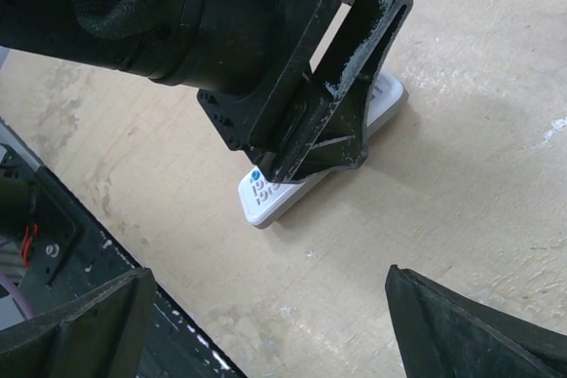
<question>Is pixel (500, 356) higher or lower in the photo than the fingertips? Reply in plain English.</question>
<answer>Pixel (500, 356) is lower in the photo.</answer>
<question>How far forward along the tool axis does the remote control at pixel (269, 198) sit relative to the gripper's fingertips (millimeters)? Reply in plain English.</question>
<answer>111 millimeters from the fingertips.</answer>
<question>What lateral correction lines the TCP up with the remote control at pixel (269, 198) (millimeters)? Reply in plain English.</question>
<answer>About 2 millimeters left, I think.</answer>
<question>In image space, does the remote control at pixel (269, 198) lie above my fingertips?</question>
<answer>Yes.</answer>
